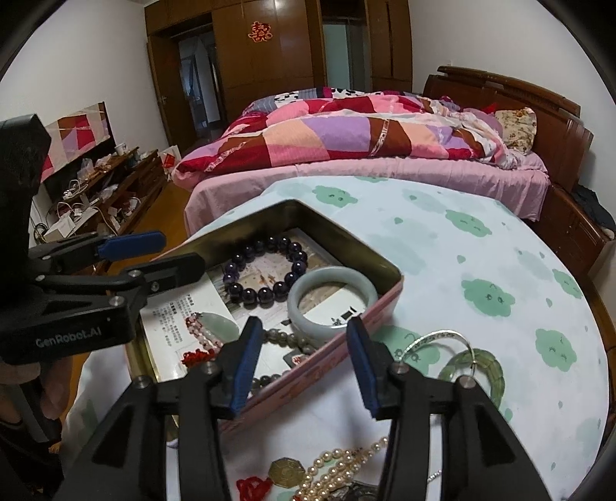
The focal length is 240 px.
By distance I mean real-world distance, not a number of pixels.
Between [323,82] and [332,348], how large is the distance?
3.119 meters

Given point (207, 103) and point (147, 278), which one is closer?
point (147, 278)

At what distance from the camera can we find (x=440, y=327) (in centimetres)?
16.9

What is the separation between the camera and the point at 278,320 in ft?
0.621

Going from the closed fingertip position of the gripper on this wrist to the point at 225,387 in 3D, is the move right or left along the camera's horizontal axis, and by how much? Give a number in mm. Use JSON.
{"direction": "left", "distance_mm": 26}

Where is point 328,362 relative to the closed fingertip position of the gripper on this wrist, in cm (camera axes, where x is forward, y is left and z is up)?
(1.1, -1.6, -2.6)

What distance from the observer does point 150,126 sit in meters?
2.070

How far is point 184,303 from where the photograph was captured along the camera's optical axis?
0.201m

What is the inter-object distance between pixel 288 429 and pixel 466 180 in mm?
1050

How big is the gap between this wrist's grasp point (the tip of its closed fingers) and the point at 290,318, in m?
0.051

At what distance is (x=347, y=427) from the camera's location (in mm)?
126

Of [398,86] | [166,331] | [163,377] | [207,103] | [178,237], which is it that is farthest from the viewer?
[207,103]

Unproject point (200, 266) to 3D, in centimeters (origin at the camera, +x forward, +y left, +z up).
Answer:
(13.4, 6.1, -0.2)

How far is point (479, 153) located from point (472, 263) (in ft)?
3.369

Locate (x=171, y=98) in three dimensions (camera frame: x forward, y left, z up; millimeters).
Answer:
(2368, 1840, 2329)

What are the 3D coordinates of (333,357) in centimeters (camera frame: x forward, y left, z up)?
(14.0, -2.1, -6.0)

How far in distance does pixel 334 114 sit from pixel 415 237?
86.2 cm

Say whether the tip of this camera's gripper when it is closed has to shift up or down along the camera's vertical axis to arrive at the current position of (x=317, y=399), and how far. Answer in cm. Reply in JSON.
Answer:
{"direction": "down", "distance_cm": 5.7}

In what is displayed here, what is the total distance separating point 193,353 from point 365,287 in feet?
0.478

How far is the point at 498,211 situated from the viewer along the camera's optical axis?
260 mm

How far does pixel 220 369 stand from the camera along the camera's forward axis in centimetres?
7.3

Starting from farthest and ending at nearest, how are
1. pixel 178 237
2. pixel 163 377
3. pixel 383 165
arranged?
pixel 178 237
pixel 383 165
pixel 163 377

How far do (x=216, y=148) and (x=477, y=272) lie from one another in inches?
35.86

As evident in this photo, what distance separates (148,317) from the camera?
0.590 feet

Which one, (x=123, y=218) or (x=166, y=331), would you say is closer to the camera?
(x=166, y=331)

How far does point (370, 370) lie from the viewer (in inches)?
2.97

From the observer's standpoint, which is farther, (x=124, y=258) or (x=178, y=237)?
(x=178, y=237)
